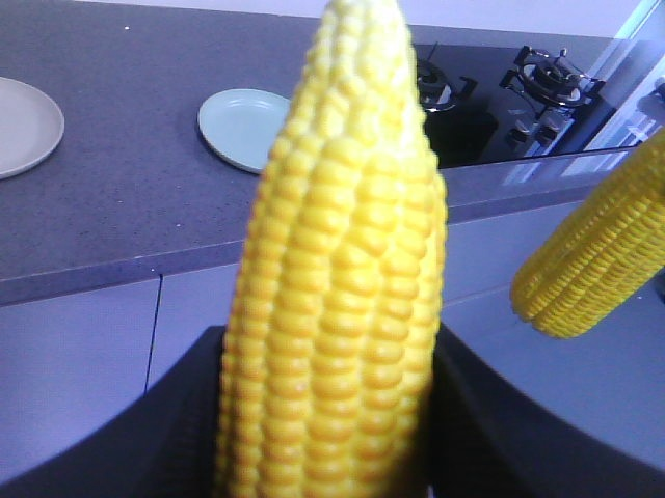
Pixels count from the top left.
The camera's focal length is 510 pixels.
Question: What is the distance between the camera and point (203, 258)? [m]
Answer: 0.656 m

Question: please estimate depth for point (272, 43)
[m]
Answer: 1.027 m

Question: How far is point (297, 243) from me, looking through this camera? [m]
Answer: 0.088 m

Question: Work out whether point (636, 404) or point (258, 110) is the more distant one.
Answer: point (636, 404)

